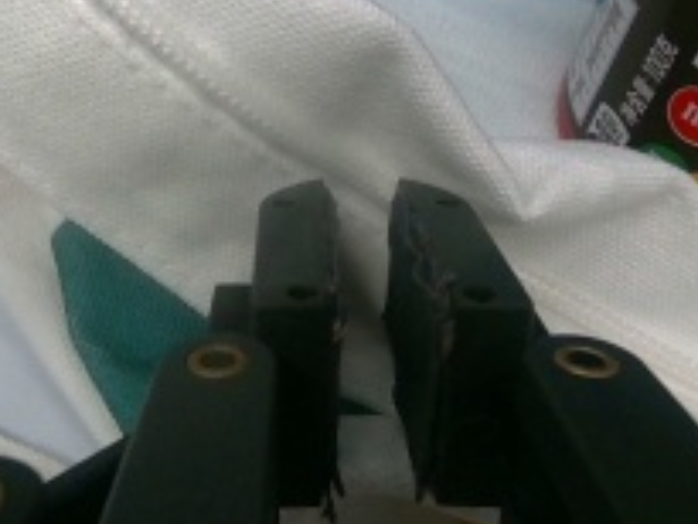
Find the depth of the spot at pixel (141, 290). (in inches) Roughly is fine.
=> 4in
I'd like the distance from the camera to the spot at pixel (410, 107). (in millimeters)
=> 88mm
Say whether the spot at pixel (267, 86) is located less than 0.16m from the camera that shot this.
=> yes
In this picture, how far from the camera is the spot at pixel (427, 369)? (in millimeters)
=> 72mm
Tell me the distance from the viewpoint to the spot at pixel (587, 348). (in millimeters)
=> 66mm
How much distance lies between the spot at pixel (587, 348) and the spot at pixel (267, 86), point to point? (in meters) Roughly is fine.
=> 0.05m
